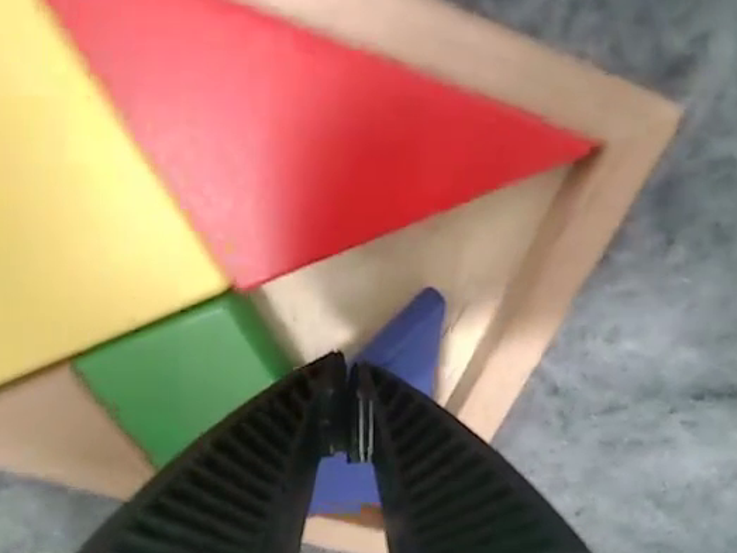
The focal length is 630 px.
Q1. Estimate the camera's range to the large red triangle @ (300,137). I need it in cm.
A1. 10.4 cm.

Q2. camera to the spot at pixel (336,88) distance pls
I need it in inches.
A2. 4.0 in.

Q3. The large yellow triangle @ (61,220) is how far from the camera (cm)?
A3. 11.3 cm.

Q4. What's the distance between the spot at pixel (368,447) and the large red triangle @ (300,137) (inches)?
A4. 2.2 in.

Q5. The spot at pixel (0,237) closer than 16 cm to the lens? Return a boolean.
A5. True

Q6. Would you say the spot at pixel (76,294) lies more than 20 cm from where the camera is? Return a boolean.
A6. False

